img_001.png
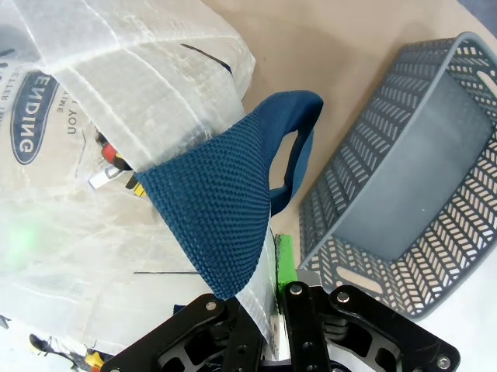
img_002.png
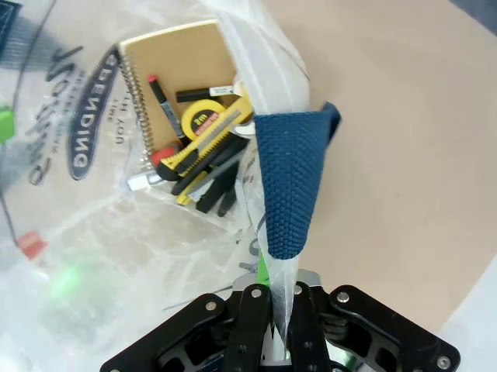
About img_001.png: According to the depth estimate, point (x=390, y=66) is 29.0 cm from the camera.
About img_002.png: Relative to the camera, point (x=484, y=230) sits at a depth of 40.8 cm.
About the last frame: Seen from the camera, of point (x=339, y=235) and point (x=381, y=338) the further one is point (x=339, y=235).
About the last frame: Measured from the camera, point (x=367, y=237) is 42.6 cm away.
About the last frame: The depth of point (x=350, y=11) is 29.7 cm.
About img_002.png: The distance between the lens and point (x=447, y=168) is 36.9 cm.
